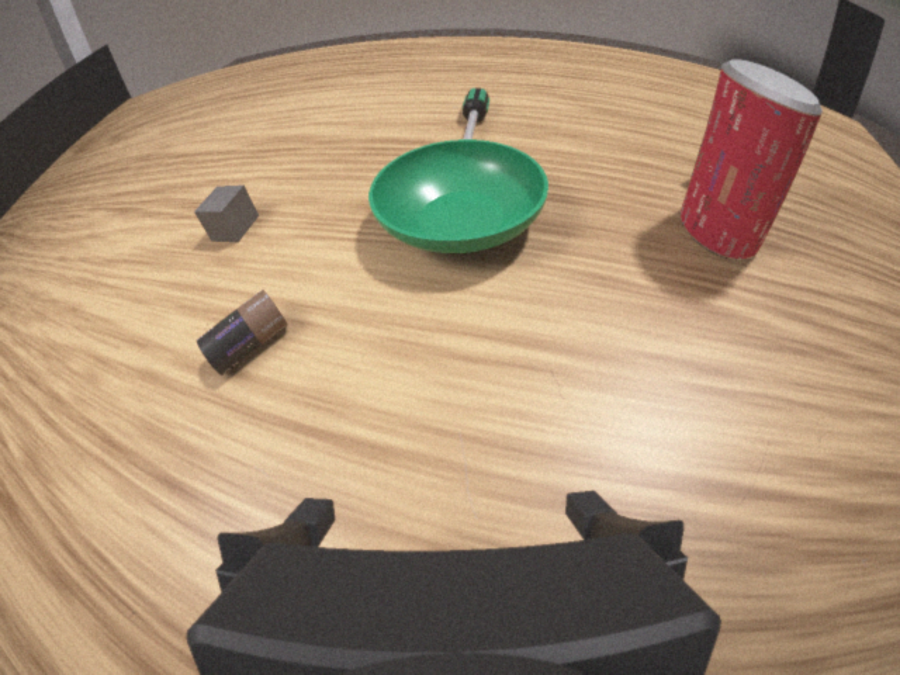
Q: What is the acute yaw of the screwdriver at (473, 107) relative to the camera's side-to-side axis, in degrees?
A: 82 degrees
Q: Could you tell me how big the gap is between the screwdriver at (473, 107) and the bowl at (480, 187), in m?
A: 0.024 meters
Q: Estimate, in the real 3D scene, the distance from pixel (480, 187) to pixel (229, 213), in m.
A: 0.188 meters
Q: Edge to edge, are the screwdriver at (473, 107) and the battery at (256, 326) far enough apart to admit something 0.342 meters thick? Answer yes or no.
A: no
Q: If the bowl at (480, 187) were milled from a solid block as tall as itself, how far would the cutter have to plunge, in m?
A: 0.028 meters
